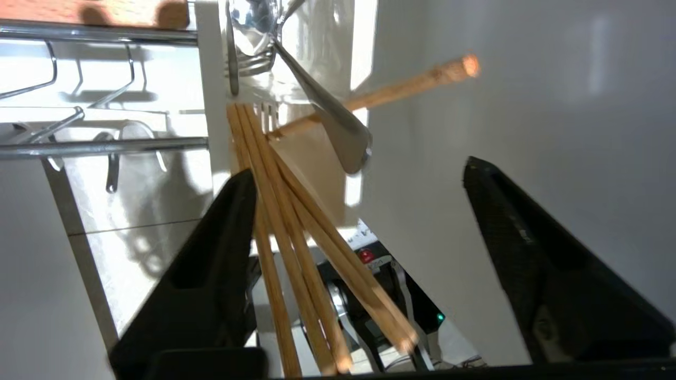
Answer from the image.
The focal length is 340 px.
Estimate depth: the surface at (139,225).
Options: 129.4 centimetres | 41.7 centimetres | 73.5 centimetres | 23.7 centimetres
73.5 centimetres
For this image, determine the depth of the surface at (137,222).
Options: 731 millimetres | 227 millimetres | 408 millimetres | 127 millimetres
731 millimetres
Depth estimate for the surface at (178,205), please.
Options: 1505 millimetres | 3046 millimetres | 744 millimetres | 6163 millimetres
744 millimetres
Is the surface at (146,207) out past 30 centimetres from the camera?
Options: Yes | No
Yes
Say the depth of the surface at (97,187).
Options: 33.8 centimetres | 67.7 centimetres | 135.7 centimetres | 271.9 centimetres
67.7 centimetres
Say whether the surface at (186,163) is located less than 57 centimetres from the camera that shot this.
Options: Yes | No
No
